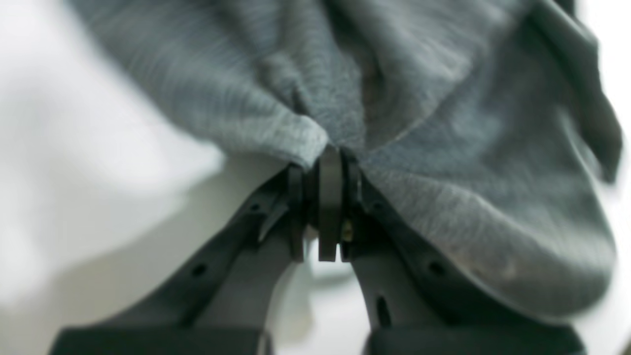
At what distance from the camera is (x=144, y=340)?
0.132ft

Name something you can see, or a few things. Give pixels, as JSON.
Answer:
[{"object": "T-shirt", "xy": [444, 148]}]
